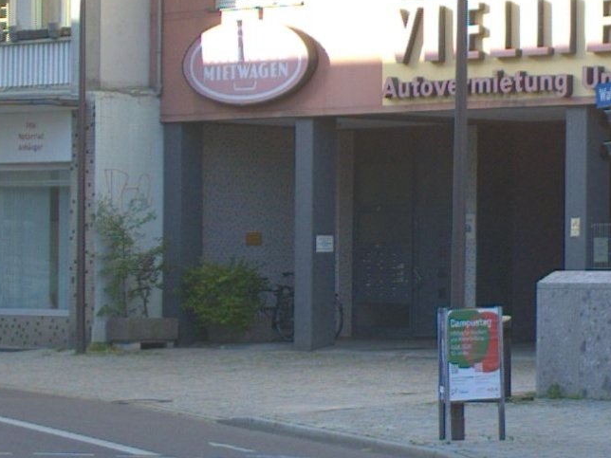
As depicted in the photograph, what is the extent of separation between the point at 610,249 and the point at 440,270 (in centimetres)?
809

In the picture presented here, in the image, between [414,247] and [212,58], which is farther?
[414,247]

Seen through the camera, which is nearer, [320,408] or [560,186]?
[320,408]

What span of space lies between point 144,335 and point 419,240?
6.22 m

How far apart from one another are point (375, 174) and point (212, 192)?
12.0 ft

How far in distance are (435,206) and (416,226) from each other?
252cm

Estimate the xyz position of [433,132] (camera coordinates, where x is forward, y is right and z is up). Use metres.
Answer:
(47.74, 1.87, 1.41)

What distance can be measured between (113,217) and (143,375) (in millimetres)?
2727

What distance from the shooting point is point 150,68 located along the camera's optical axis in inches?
2036

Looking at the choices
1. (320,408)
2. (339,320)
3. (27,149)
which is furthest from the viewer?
(27,149)

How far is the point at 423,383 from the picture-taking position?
46.1 meters

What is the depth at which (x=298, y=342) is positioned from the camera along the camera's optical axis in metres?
51.6

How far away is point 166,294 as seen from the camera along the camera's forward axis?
50.9 meters

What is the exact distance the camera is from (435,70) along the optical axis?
4760 cm

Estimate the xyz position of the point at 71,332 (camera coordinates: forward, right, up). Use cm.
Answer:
(5201, -374, -164)

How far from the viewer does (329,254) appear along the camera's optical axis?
49.5 meters

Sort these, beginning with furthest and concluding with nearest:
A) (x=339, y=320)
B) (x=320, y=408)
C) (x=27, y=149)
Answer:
(x=27, y=149), (x=339, y=320), (x=320, y=408)

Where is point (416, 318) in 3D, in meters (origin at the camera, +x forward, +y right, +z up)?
(53.65, 1.83, -1.46)

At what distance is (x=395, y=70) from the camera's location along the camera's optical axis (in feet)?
159

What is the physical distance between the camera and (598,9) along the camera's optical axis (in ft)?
149

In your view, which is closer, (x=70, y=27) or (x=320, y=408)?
(x=320, y=408)

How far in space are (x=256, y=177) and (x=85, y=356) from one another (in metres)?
4.07

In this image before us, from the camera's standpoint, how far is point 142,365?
50995mm
